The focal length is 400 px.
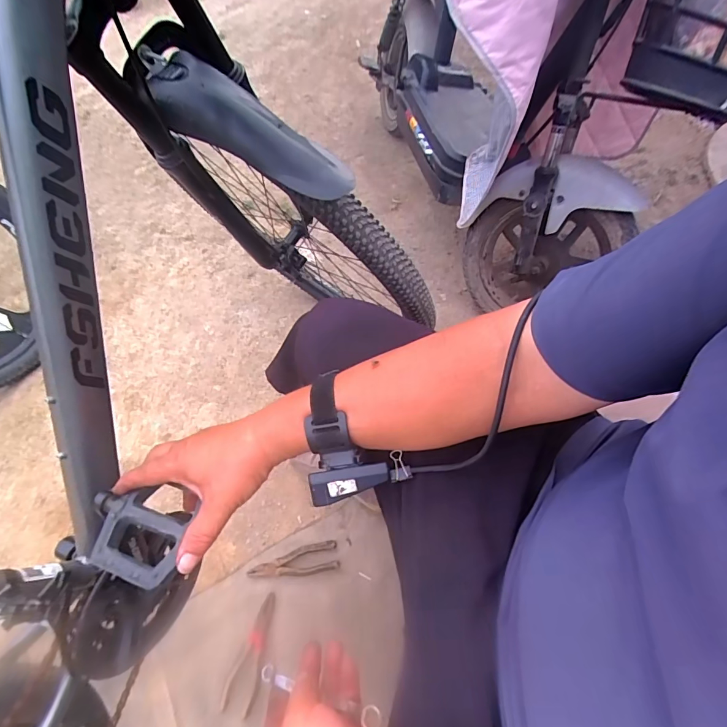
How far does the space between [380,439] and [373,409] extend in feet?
0.098

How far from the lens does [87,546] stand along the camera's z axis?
461 millimetres

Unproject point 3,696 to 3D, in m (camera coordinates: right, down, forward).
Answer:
(-0.334, 0.309, 0.372)

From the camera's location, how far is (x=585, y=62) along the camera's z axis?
696mm

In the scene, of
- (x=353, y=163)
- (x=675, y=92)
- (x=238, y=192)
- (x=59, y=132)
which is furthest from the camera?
(x=353, y=163)

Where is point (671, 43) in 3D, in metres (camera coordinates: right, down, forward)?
(0.438, -0.454, 0.571)

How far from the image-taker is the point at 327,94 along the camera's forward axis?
5.378ft

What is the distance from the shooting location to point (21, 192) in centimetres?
33.0

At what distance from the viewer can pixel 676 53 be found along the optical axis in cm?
55.7

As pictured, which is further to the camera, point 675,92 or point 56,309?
point 675,92

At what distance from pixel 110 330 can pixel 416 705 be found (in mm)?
1093

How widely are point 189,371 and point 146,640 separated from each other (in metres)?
0.605

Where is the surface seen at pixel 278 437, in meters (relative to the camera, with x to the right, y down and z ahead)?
(-0.071, 0.062, 0.334)

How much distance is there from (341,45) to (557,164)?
1480 mm

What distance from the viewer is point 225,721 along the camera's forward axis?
0.620 metres

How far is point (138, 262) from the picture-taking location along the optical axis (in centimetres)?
118.8

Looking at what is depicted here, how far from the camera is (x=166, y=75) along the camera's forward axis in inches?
17.84

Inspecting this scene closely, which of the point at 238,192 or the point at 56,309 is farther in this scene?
the point at 238,192

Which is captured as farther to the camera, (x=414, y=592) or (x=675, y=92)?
(x=675, y=92)

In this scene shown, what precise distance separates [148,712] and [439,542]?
62.7cm

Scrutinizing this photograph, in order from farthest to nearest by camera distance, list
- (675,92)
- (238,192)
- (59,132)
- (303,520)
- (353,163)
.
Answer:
(353,163)
(303,520)
(238,192)
(675,92)
(59,132)

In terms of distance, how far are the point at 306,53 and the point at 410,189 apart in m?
1.001

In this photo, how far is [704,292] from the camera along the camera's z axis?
0.644 ft
